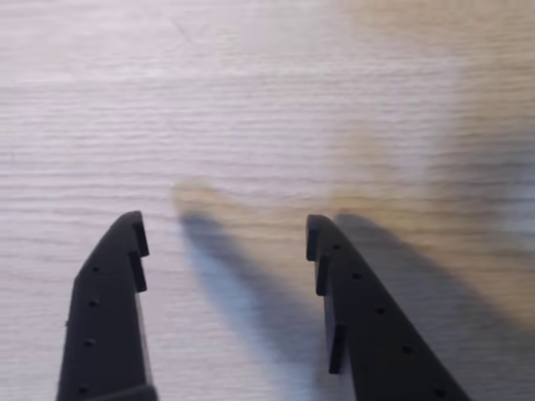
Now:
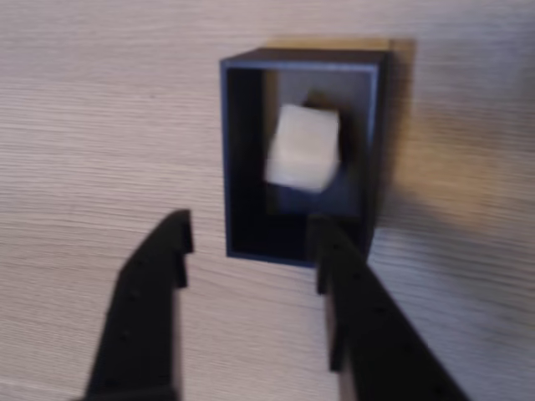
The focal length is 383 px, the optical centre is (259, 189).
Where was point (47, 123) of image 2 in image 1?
out of view
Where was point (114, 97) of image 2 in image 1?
out of view
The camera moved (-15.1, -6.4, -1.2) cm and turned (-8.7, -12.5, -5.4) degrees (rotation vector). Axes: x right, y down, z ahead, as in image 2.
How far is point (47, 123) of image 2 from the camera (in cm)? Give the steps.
In image 1: out of view, so can't triangulate
Estimated depth ≈ 19.2 cm
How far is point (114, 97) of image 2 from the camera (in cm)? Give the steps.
In image 1: out of view, so can't triangulate
Estimated depth ≈ 17.5 cm
